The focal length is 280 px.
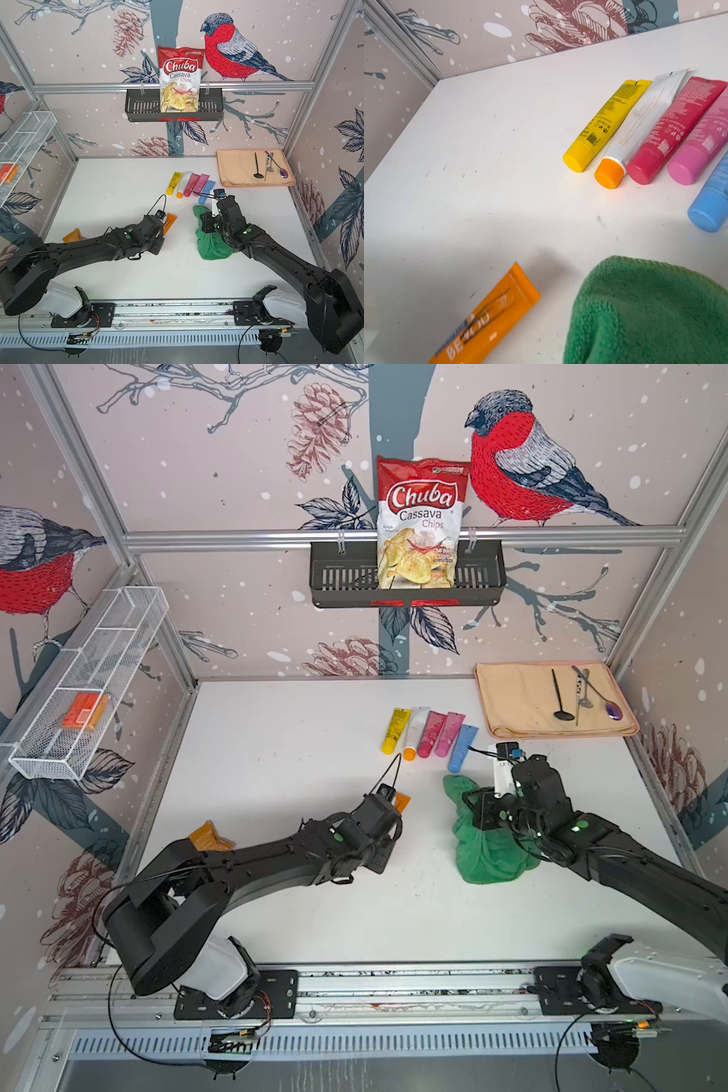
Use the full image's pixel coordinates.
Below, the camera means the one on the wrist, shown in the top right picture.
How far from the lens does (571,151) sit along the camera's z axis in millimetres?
323

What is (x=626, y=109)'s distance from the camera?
334 millimetres

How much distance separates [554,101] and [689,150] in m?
0.243

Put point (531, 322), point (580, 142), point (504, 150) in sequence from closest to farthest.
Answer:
point (531, 322) < point (580, 142) < point (504, 150)

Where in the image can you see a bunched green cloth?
(661, 363)

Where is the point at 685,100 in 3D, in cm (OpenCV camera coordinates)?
(15.4, -8.2, 29.2)

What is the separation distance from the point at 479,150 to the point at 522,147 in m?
0.090

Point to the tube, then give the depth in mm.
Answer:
(479, 337), 212 mm

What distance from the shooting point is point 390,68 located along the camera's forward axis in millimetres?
732

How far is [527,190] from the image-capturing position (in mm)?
361

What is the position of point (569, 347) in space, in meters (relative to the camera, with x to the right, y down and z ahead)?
(0.007, 0.045, 0.078)

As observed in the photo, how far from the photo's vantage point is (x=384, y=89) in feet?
2.382

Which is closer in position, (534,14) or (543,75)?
(543,75)

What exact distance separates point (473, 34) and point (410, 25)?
161 millimetres

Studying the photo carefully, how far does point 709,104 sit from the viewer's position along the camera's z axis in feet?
0.912

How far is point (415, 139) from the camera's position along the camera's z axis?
0.618 m

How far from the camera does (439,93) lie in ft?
2.238

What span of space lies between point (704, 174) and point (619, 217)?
0.090 m
